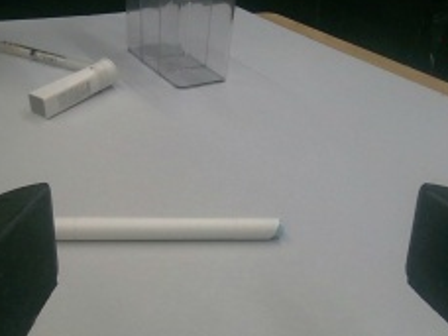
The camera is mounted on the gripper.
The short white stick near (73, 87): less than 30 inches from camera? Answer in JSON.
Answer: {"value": true}
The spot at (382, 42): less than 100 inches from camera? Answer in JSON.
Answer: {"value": true}
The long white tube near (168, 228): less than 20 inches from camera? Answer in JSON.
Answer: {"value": true}
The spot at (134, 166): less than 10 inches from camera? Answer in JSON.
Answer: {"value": false}
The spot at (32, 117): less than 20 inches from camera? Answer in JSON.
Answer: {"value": true}
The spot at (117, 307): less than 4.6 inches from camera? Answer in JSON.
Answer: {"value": false}
